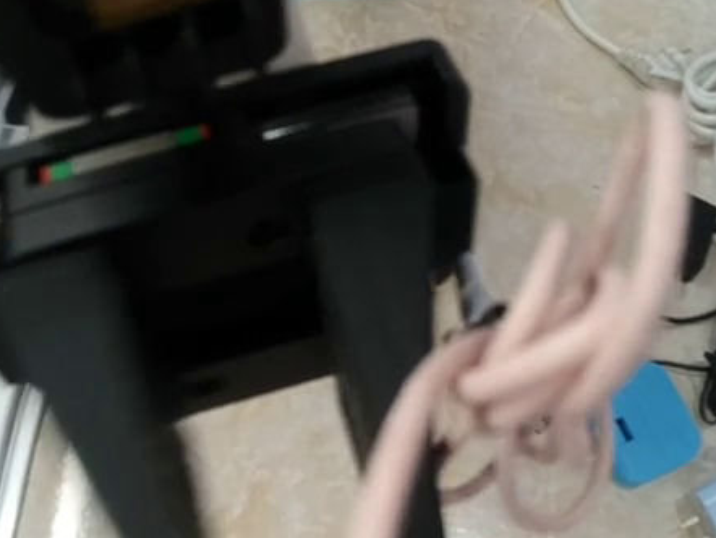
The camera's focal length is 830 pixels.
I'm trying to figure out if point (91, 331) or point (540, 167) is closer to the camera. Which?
point (91, 331)
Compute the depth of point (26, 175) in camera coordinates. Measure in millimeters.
132
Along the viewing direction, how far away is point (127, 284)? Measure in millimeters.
134
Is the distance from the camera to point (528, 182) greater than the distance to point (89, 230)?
Yes.
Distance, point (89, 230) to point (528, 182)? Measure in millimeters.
455
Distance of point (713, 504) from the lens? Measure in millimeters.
427
